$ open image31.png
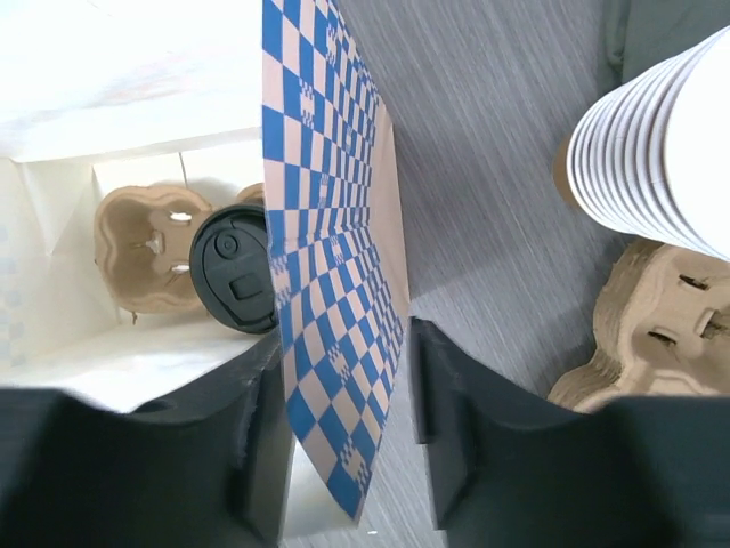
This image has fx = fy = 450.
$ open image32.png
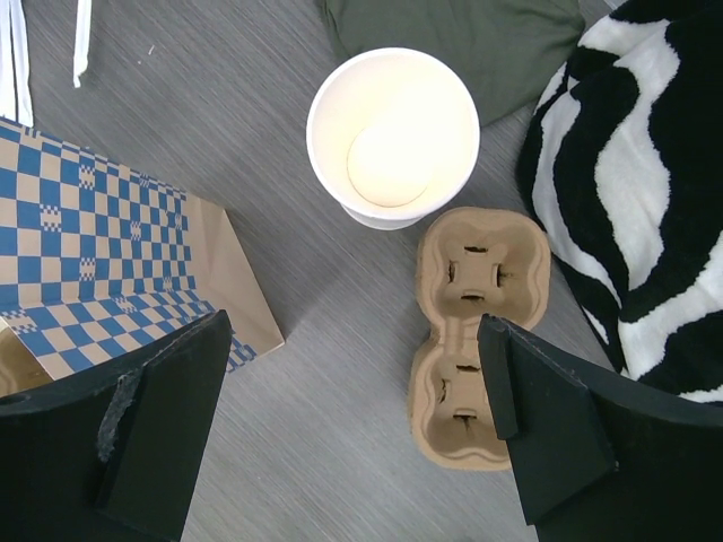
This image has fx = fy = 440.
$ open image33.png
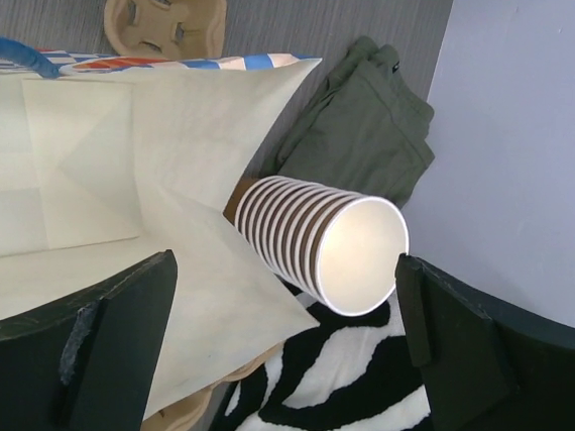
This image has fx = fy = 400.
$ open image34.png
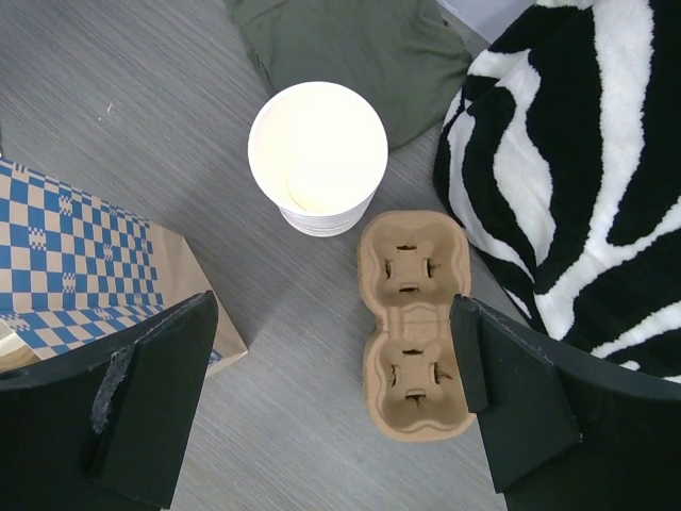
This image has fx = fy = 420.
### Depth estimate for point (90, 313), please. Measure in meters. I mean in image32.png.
Looks like 0.219 m.

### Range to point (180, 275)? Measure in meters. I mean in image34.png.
I'd estimate 0.422 m.

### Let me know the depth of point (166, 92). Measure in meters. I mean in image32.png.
Approximately 0.447 m.

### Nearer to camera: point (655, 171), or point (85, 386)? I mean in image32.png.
point (85, 386)

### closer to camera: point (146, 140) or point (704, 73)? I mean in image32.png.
Point (704, 73) is in front.

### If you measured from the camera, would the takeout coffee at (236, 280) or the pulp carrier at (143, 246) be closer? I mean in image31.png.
Should be the takeout coffee.

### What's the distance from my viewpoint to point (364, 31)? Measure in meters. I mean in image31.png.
About 0.355 m.

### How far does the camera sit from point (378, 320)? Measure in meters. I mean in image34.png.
The camera is 0.411 m from point (378, 320).

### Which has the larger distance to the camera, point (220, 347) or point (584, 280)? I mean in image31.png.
Point (584, 280) lies farther out.

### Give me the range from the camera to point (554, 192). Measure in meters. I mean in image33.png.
It's roughly 0.476 m from the lens.

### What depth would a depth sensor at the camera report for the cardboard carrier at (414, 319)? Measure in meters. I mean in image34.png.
The depth is 0.391 m.

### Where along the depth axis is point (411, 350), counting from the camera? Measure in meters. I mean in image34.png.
I'd say 0.431 m.

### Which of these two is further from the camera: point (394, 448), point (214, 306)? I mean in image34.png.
Farther: point (394, 448)

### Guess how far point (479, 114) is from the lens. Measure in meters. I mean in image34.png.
That's 0.412 m.

